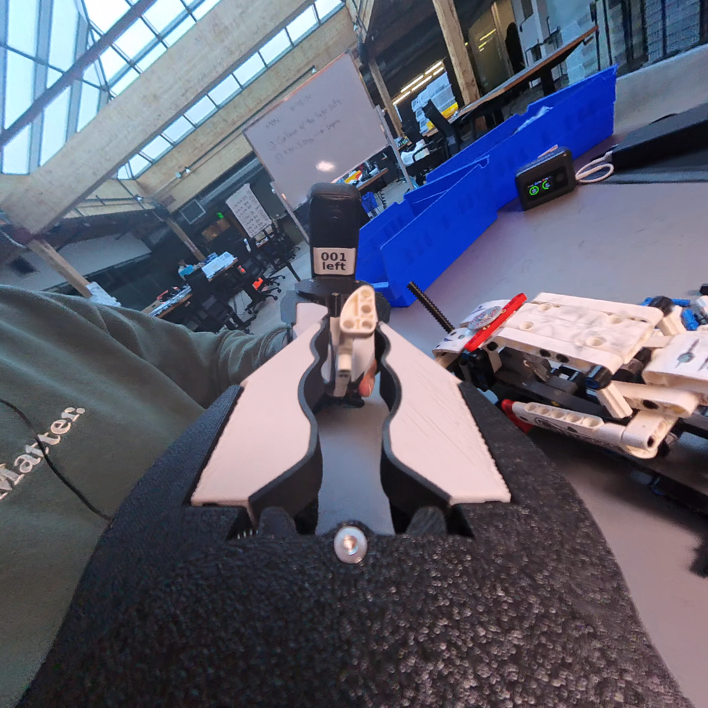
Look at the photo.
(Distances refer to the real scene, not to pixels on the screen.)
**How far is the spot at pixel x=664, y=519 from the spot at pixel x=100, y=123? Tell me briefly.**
646.6 cm

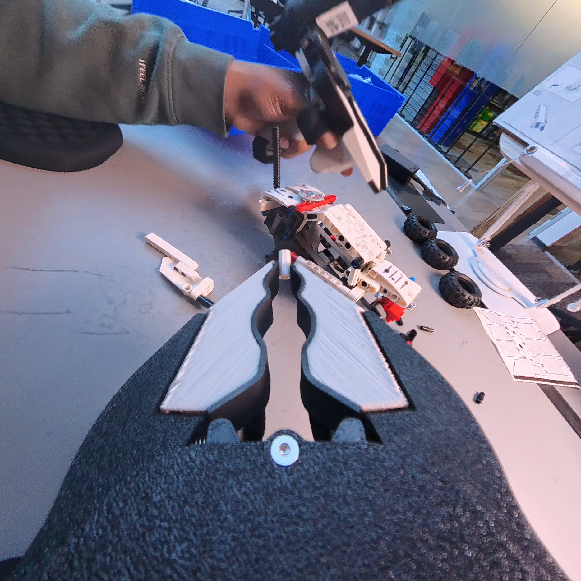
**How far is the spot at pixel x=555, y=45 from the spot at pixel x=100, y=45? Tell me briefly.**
471.0 cm

